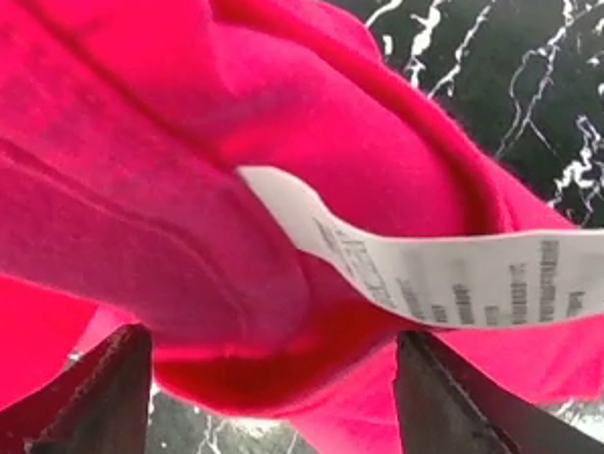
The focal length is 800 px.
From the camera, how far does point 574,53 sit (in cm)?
44.2

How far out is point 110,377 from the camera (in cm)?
11.6

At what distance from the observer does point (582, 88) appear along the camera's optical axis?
1.436ft

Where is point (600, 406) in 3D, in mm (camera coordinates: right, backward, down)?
(153, -408, 92)

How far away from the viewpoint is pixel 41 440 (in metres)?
0.09

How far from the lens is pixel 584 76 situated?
0.44 metres

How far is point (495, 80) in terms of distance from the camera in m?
0.45

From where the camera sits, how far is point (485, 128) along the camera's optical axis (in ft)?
1.47

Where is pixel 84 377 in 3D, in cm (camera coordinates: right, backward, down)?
(-3.2, -11.3, 2.2)

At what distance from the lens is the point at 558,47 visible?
44.5 cm

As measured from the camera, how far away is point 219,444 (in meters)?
0.46
